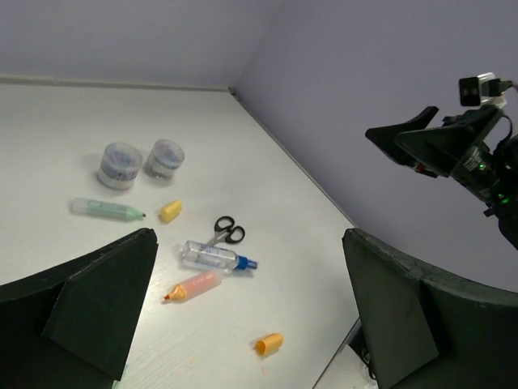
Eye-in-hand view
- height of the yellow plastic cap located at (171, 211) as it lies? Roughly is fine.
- 2 cm
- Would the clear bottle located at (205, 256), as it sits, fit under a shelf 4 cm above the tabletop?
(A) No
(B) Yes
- B
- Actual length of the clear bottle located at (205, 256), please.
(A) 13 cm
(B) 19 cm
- A
